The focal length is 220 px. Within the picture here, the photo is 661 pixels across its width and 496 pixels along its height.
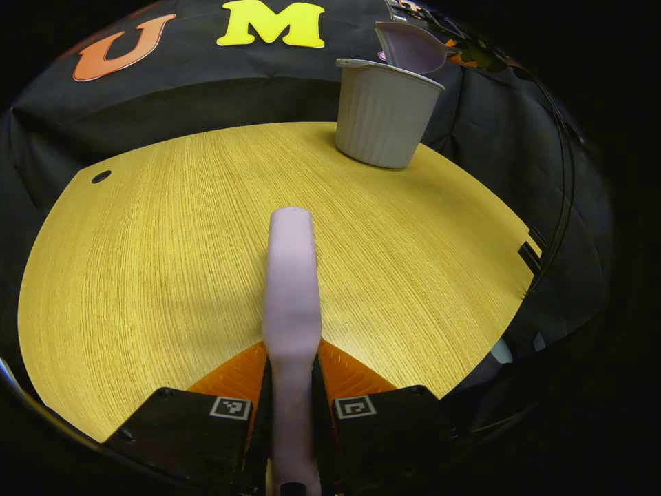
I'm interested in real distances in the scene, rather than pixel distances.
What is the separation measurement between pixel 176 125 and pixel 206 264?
49.5cm

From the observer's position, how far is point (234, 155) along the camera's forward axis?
0.34 meters

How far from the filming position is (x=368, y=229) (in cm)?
26.8

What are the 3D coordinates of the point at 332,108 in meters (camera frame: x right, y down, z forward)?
(0.027, -0.491, 0.560)

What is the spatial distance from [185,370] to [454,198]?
0.50 m

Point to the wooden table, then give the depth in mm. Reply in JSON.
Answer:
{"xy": [165, 241], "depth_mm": 197}

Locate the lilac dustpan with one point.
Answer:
(410, 47)

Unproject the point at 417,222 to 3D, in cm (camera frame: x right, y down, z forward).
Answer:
(12.7, -4.2, 29.9)

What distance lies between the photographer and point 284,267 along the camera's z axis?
13.3 cm

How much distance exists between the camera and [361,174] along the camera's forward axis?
1.173 ft

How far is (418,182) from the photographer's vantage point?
0.38 metres

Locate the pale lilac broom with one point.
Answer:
[290,275]

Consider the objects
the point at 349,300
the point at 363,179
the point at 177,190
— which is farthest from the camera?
the point at 363,179

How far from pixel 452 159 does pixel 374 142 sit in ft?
2.51

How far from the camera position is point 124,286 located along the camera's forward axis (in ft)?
0.49

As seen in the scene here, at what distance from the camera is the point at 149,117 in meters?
0.31

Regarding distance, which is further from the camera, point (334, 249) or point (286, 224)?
point (334, 249)

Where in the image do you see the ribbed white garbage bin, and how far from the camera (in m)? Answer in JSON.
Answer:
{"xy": [382, 114], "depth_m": 0.278}

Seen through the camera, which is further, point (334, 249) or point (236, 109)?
point (236, 109)

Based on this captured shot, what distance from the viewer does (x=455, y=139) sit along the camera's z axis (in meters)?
0.77

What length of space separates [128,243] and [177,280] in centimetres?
10.4
